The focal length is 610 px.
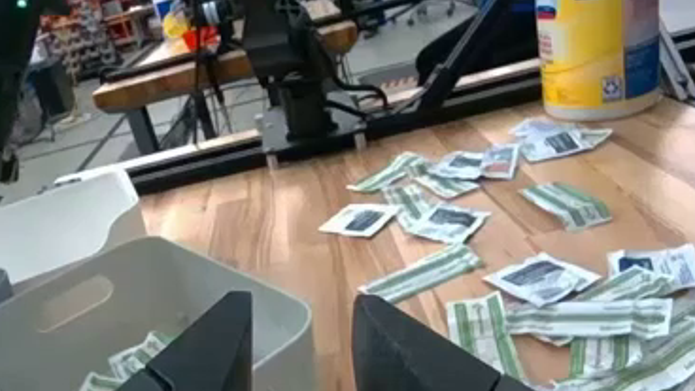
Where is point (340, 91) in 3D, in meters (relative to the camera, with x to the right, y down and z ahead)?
(-0.013, -0.143, 0.863)

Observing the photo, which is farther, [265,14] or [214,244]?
[265,14]

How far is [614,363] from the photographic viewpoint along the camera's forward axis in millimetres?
342

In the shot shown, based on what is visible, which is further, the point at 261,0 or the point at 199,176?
the point at 199,176

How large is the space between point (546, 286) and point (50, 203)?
0.422 metres

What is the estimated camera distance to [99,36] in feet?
14.224

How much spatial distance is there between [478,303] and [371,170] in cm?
29.6

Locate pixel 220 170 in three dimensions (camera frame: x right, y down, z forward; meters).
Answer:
(-0.168, -0.032, 0.788)

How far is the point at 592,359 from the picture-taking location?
349 millimetres

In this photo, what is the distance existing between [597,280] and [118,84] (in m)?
1.508

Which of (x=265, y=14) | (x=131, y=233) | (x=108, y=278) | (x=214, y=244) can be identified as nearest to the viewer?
(x=108, y=278)

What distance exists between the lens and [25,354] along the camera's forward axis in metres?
0.366

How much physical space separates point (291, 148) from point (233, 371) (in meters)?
0.701

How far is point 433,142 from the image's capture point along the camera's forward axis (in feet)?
2.402

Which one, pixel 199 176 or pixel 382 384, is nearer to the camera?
pixel 382 384

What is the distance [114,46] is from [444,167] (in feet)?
13.951

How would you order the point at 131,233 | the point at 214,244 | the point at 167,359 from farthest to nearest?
the point at 214,244 → the point at 131,233 → the point at 167,359

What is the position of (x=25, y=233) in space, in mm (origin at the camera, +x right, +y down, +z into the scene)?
(-288, 33, 511)

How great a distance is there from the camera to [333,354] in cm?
39.8

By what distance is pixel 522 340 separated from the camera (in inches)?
14.70

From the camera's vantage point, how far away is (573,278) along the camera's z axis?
0.423 meters

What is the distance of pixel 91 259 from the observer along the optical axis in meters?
0.392

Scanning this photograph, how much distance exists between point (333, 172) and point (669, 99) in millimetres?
357
